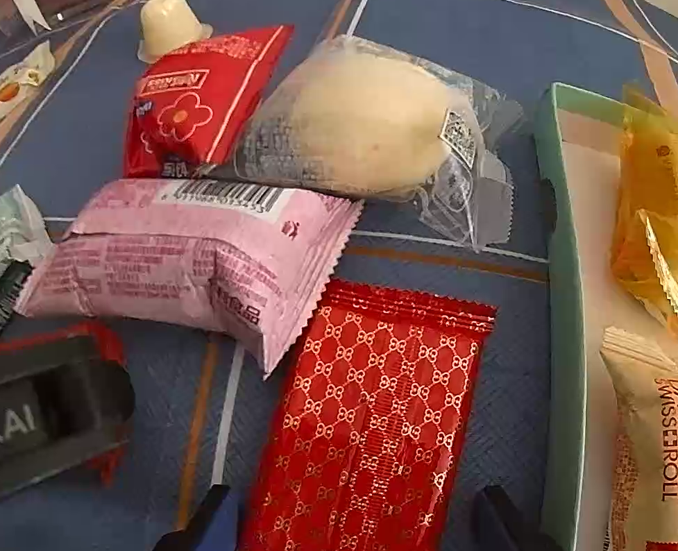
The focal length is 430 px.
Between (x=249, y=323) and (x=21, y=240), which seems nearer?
(x=249, y=323)

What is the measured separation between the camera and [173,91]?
134 millimetres

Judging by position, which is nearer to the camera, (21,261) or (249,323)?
(249,323)

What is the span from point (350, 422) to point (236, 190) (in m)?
0.07

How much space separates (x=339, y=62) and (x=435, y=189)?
0.177ft

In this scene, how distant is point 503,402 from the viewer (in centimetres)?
12.0

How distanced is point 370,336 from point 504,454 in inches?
2.12

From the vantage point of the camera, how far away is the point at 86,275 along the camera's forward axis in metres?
0.11

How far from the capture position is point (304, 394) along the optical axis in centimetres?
11.3

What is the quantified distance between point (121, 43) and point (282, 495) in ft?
1.00

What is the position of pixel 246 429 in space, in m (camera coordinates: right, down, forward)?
(-0.028, 0.045, 0.120)

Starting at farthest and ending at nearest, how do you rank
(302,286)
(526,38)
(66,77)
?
(66,77) → (526,38) → (302,286)

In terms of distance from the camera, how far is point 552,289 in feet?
0.44

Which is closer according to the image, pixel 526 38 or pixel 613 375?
pixel 613 375

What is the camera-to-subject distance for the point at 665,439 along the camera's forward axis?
79 mm

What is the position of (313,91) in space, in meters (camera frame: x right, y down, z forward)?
(-0.008, -0.060, 0.129)

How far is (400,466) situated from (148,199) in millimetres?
104

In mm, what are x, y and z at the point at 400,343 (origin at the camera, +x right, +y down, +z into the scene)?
(17, 19, 118)

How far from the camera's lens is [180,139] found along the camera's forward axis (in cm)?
12.9

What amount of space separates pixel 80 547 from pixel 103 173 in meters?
0.16

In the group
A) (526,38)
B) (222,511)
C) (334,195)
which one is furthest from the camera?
(526,38)

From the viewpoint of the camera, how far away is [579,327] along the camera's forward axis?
0.332 ft

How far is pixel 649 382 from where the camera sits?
0.295 feet
